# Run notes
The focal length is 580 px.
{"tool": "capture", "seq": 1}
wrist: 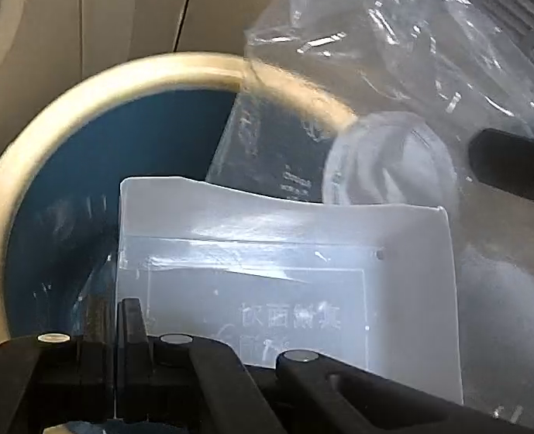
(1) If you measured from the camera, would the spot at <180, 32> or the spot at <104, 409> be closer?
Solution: the spot at <104, 409>
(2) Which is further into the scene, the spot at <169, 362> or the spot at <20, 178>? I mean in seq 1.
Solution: the spot at <20, 178>
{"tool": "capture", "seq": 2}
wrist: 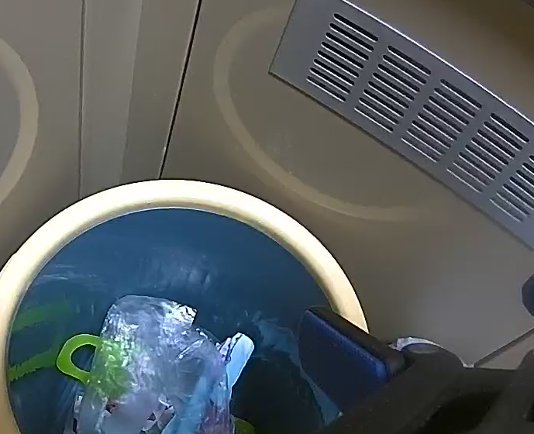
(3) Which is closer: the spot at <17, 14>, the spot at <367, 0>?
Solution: the spot at <17, 14>
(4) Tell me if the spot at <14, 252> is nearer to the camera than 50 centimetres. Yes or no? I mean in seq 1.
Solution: yes
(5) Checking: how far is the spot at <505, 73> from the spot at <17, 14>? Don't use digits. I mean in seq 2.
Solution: twenty-seven centimetres
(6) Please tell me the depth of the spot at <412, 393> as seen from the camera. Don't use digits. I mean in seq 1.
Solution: nine centimetres
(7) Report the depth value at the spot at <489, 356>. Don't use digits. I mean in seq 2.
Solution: forty-nine centimetres
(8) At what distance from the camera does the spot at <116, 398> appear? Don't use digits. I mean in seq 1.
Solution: ten centimetres
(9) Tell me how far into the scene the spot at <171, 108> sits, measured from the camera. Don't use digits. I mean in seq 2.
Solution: forty-five centimetres
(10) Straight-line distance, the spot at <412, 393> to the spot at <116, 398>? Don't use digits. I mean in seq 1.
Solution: five centimetres
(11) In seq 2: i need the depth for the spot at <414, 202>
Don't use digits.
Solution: forty-one centimetres
